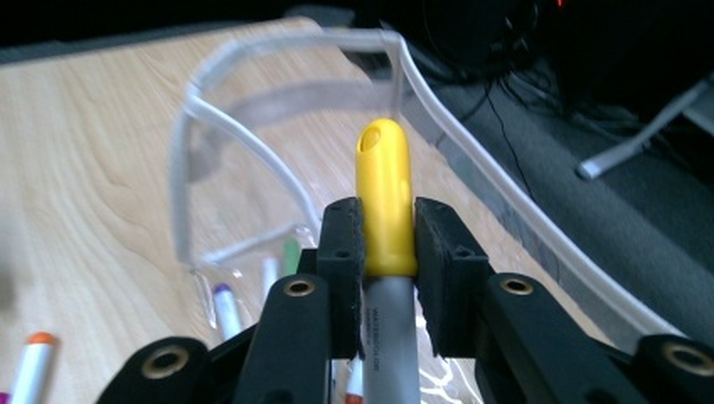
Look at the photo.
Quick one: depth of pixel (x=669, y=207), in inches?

59.1 inches

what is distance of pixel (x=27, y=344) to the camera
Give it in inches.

10.8 inches

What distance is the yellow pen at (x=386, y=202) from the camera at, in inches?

4.2 inches

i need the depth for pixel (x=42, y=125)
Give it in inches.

15.1 inches

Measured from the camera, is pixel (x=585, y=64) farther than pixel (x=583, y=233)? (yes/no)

yes

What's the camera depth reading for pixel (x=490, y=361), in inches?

2.7 inches

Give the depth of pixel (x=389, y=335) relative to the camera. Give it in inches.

3.5 inches

